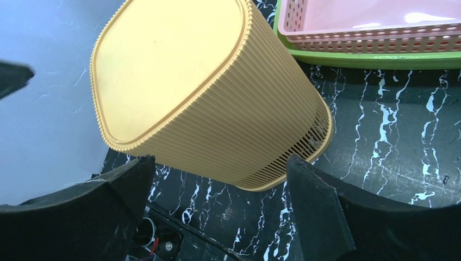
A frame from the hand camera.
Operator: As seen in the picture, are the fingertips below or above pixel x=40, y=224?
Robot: In the picture, the fingertips are above pixel x=40, y=224.
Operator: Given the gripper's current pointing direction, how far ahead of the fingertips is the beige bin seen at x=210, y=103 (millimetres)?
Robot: Still 67 millimetres.
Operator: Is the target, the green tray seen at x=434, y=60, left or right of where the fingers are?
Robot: Right, judging by the image.
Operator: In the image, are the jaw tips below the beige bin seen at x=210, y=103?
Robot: Yes.
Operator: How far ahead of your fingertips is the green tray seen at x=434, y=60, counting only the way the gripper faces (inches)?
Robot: I'd say 7.4 inches.
